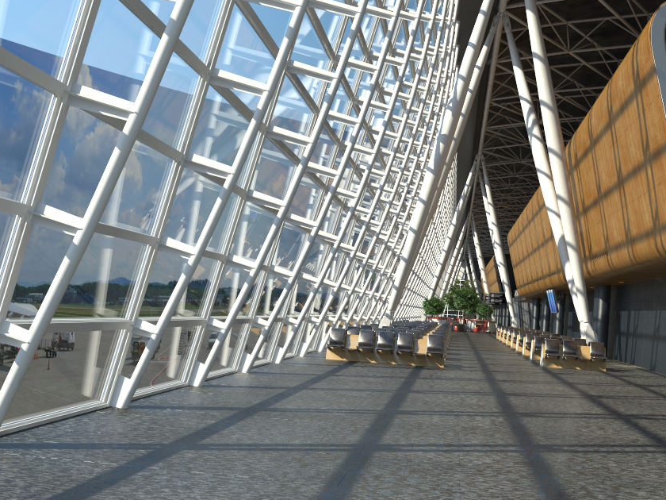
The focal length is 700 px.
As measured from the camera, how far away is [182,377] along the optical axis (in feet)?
38.0

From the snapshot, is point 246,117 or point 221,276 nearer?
point 246,117

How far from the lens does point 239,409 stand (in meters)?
9.41

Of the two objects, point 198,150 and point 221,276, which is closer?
point 198,150

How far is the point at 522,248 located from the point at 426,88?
25.0 meters

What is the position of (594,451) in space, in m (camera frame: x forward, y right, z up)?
(7.71, 2.98, -2.29)

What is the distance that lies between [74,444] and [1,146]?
2.81m

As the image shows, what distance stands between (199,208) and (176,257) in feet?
2.66

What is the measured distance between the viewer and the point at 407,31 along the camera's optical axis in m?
21.2

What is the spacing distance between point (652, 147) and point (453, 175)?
3875cm

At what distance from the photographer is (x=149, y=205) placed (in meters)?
8.75

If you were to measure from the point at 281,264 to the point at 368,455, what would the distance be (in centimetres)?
889

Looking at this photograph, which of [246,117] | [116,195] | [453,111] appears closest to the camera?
[116,195]

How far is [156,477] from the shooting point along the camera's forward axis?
18.4 feet

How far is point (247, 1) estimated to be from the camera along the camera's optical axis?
380 inches

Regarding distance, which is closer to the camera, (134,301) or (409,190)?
(134,301)

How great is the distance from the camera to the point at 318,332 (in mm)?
22259

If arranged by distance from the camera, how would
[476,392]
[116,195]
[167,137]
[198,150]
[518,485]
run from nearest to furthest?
[518,485]
[116,195]
[167,137]
[198,150]
[476,392]

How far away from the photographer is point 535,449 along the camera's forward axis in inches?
302

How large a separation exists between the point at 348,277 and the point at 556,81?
2947 centimetres

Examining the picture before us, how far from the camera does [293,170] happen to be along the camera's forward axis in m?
14.3

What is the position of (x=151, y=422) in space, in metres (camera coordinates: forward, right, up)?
(8.05, -2.10, -2.00)

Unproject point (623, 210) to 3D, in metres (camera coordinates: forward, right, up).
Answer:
(19.18, 8.02, 1.08)
